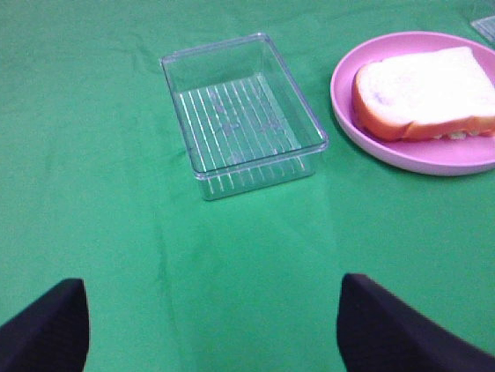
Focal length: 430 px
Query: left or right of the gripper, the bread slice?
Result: right
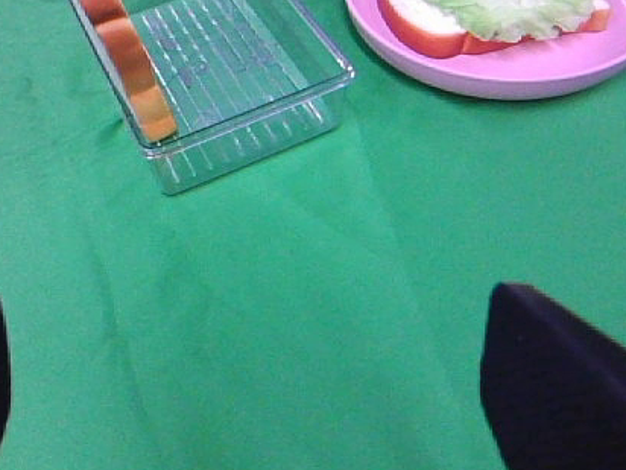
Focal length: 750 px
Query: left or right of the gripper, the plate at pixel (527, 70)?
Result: right
